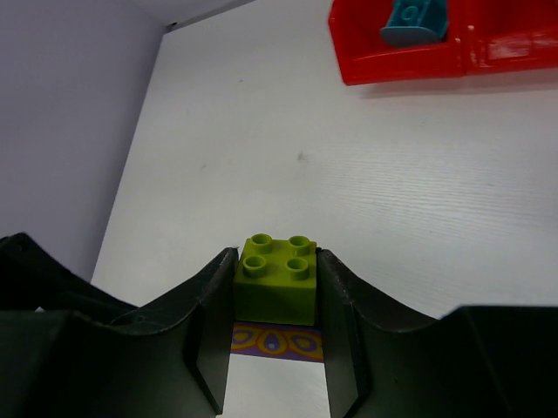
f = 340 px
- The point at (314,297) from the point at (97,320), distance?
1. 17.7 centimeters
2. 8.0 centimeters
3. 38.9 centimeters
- 1
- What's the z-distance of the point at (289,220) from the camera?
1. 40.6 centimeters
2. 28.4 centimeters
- 1
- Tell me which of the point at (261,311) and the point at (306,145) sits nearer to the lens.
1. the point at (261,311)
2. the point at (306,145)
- 1
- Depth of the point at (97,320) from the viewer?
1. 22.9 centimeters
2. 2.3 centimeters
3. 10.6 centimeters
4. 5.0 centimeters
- 1
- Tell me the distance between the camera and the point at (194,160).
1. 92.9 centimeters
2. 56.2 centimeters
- 2
